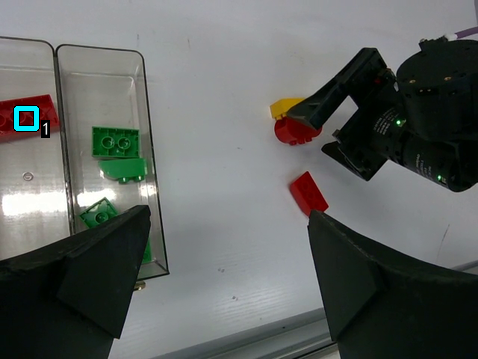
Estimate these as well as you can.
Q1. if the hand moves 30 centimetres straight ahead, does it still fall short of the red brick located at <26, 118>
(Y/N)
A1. N.

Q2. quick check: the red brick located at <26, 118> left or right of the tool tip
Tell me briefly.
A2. Left, judging by the image.

